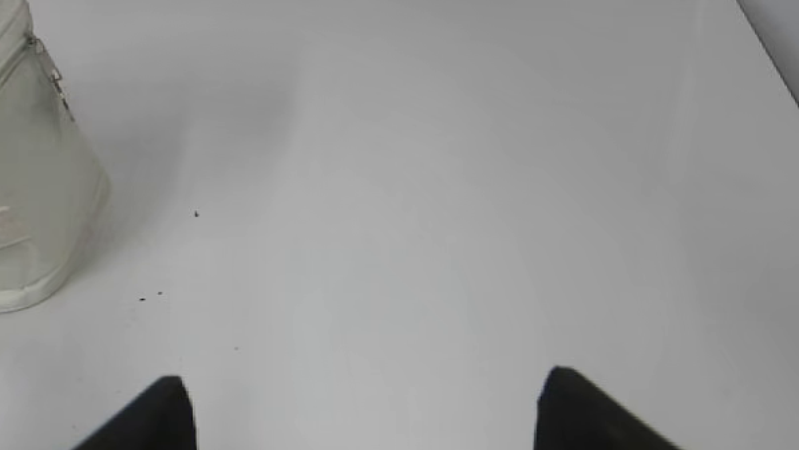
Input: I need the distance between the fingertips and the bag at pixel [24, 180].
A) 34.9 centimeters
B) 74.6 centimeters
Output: A) 34.9 centimeters
